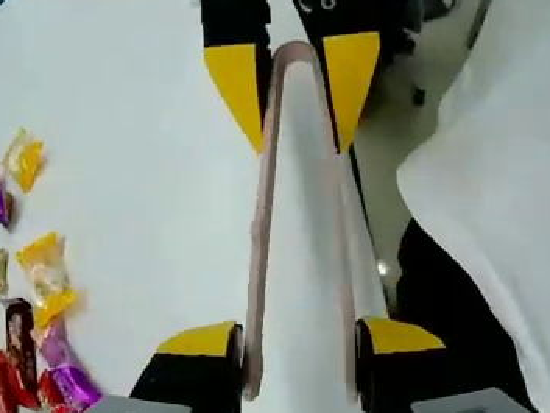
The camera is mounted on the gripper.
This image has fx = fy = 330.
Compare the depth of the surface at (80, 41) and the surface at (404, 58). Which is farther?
The surface at (404, 58) is deeper.
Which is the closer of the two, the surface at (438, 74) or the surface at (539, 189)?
The closer one is the surface at (539, 189).
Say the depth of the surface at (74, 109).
Maybe 0.307 metres.
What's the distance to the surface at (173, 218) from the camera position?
The surface at (173, 218) sits about 0.243 metres away.
